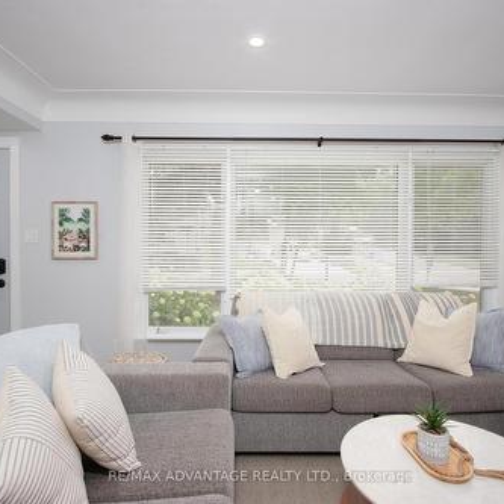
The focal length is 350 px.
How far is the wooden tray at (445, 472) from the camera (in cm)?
135.1
